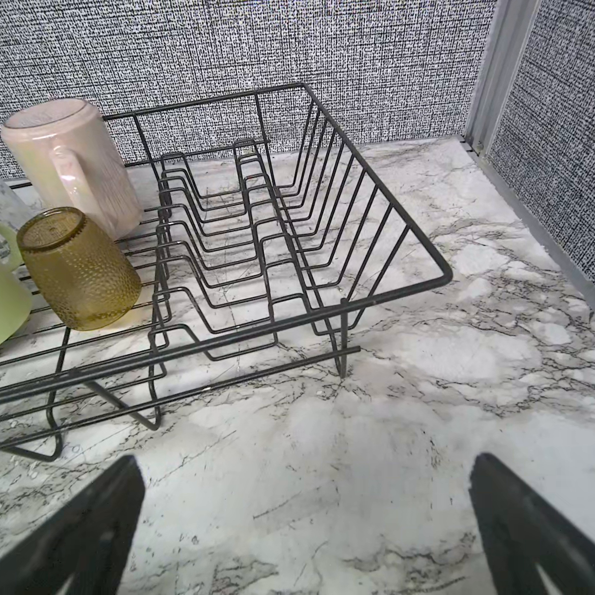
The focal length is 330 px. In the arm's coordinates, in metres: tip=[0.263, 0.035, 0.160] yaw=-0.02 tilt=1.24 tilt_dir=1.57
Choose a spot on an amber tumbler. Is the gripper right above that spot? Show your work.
Amber tumbler: pixel (84, 275)
Where the gripper would land: (316, 559)
Error right in the image ≈ -0.172 m
Error up in the image ≈ 0.160 m
Image right, in the arm's axes = (cos(yaw), sin(yaw)) = (cos(-0.02), sin(-0.02)) = (1.000, -0.020)
Image up, in the arm's axes = (-sin(yaw), cos(yaw)) = (0.020, 1.000)
Move = error right × image right + error up × image up = -0.172 × (1.000, -0.020) + 0.160 × (0.020, 1.000) = (-0.169, 0.163) m
Goal = tip + move = (0.263, 0.035) + (-0.169, 0.163) = (0.094, 0.198) m
Length of the move = √((-0.169)² + 0.163²) = 0.235 m
Lined up (within 0.02 m)? 0.235 ≥ 0.02, so no
